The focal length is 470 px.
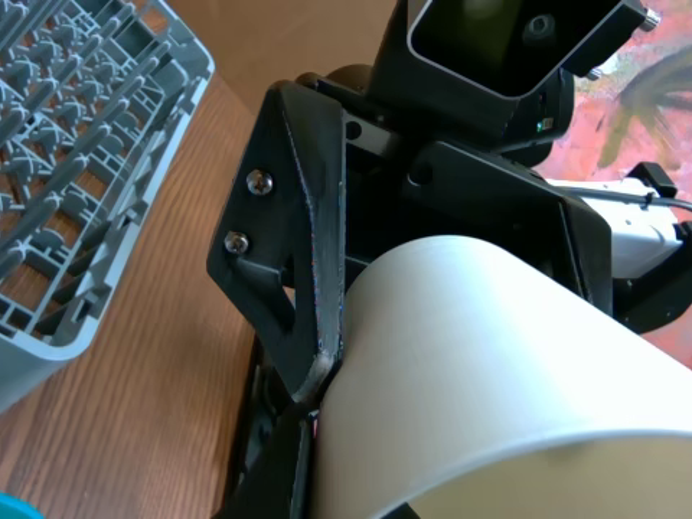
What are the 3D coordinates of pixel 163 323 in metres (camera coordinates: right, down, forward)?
(-0.188, 0.066, 0.471)

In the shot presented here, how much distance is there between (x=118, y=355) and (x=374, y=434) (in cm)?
40.2

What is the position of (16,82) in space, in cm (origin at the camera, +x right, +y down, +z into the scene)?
(-31.2, -16.8, 42.3)

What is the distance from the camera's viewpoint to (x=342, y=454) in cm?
7.1

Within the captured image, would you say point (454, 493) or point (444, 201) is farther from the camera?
point (444, 201)

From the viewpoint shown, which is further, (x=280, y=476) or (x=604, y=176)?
(x=604, y=176)

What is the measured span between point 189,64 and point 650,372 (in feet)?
2.198

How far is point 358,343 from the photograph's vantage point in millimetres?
99

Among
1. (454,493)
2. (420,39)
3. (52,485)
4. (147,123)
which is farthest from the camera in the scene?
(147,123)

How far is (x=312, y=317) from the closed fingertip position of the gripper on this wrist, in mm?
23

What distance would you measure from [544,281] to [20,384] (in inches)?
11.80

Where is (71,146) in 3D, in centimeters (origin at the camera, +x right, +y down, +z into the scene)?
(-27.1, -11.2, 44.4)

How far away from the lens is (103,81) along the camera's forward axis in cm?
52.8

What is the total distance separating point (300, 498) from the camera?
0.065 metres

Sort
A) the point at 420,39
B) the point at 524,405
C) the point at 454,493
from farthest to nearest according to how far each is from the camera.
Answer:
the point at 420,39
the point at 454,493
the point at 524,405

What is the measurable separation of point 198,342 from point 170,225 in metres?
0.148

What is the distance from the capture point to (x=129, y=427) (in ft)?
1.266

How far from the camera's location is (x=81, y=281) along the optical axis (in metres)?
0.345

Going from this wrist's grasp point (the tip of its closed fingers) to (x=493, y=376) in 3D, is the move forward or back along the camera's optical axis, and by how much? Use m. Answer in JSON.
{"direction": "back", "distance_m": 0.023}

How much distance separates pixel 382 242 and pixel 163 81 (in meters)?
0.572

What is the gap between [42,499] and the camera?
309 millimetres

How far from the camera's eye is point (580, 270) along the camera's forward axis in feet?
0.445

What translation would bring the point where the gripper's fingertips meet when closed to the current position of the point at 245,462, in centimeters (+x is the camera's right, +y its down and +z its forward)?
(-9.1, 16.2, 35.2)

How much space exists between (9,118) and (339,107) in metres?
0.398

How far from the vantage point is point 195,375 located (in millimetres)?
476

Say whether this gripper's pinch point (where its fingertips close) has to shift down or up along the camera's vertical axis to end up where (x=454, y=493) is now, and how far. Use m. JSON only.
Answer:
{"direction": "down", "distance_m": 0.022}
